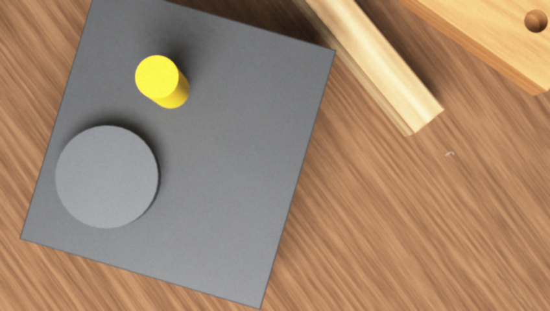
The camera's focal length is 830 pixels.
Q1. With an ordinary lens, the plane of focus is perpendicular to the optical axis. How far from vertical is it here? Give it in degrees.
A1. 88

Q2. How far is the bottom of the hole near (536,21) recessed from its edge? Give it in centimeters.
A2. 1.2

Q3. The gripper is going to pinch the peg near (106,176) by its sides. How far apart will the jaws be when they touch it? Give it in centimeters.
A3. 3.8

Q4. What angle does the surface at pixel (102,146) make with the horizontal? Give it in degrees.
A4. 0

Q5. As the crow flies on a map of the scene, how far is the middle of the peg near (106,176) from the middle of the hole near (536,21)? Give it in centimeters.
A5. 19.1

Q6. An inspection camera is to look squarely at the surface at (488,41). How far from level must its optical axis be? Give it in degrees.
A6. 90

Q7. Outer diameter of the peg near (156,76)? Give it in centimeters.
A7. 1.4

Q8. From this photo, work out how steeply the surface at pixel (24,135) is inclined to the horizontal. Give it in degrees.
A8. 0

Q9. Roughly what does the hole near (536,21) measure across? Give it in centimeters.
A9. 1.1

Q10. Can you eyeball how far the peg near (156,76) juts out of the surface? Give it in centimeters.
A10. 3.7

